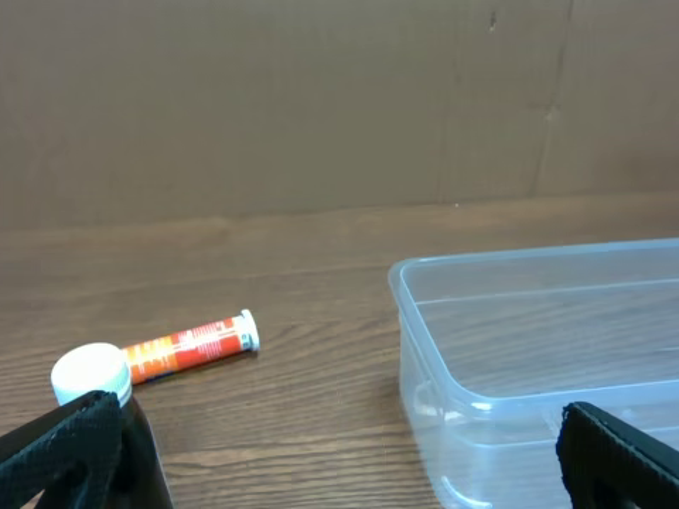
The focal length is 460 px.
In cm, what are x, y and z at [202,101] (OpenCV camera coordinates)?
(-16.0, -18.0, 53.8)

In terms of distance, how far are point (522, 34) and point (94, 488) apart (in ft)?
2.049

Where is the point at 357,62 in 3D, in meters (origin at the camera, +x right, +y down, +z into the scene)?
(0.021, -0.227, 0.544)

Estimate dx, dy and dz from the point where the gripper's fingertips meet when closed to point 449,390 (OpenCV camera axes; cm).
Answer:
(5.0, 2.7, 11.0)

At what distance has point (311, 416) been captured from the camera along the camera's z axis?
0.314m

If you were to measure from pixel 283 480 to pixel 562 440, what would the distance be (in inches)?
8.51

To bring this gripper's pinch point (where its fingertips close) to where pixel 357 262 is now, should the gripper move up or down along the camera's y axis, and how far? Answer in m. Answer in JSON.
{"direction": "up", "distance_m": 0.026}

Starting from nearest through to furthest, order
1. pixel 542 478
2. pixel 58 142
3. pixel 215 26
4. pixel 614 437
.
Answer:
pixel 614 437
pixel 542 478
pixel 215 26
pixel 58 142

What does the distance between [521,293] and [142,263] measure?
0.388m

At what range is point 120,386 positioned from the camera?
0.655ft

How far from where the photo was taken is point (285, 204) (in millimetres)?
615

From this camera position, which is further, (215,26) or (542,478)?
(215,26)

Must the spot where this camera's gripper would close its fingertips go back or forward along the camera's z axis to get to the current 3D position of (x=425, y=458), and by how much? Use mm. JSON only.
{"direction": "forward", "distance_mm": 184}

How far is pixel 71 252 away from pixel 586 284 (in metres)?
0.527

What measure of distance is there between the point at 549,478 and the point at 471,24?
497 millimetres

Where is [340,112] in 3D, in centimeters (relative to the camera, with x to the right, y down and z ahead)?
(0.1, -17.5, 56.7)

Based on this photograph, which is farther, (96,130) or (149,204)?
(149,204)

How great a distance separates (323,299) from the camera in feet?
1.446

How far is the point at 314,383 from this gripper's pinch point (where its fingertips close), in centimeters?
25.5

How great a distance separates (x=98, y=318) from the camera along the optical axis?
413 mm

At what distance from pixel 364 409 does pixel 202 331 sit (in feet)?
0.447

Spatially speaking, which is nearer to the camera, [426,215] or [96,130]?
[96,130]

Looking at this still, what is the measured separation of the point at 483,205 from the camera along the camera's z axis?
0.641m

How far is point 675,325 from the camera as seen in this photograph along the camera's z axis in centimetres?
36.2

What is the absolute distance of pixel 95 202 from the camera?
577mm

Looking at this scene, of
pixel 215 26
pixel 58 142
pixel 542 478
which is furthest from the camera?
pixel 58 142

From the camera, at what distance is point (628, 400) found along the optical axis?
203mm
